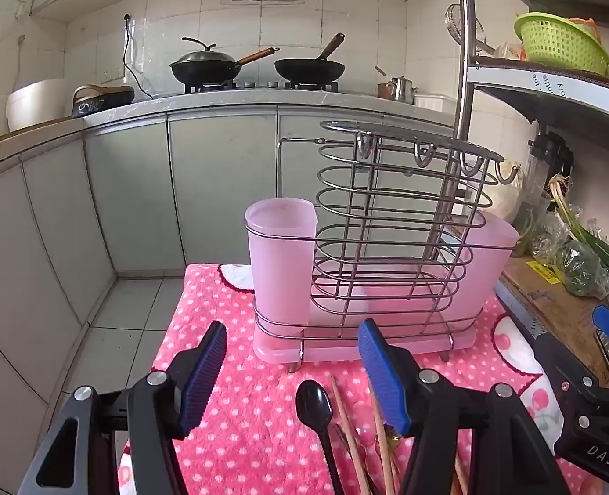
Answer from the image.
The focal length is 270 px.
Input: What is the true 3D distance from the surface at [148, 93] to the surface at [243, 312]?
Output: Approx. 1.444 m.
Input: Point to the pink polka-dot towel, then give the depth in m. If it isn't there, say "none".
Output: [234, 398], 0.236 m
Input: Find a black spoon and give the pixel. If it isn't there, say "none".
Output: [316, 406]
